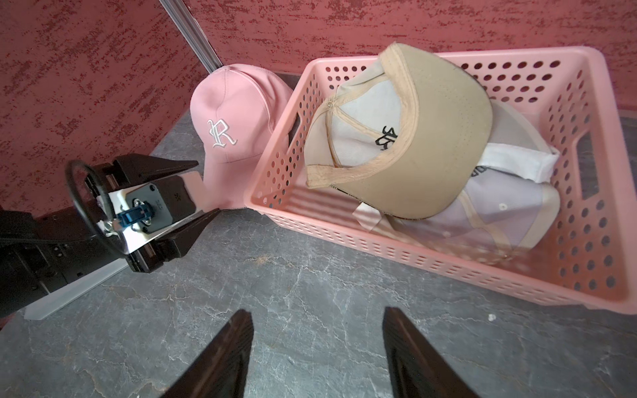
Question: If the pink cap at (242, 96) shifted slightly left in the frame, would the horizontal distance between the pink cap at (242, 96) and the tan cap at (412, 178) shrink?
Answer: No.

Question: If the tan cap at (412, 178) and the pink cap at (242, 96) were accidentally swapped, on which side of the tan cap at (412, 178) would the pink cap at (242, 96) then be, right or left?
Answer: Right.

